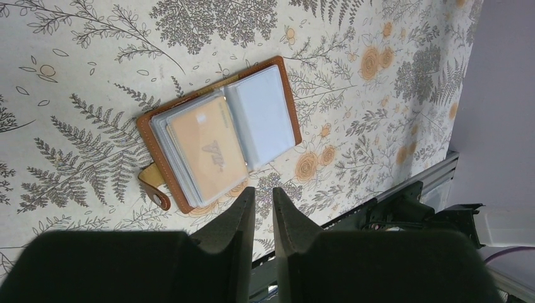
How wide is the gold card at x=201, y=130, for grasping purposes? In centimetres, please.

roughly 5.4 centimetres

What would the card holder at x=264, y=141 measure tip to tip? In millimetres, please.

roughly 173 millimetres

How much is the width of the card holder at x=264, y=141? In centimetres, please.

roughly 9.2 centimetres

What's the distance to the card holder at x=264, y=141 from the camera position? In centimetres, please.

roughly 28.6 centimetres

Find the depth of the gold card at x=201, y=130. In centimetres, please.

roughly 23.5 centimetres

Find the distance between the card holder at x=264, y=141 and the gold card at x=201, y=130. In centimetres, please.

roughly 7.5 centimetres

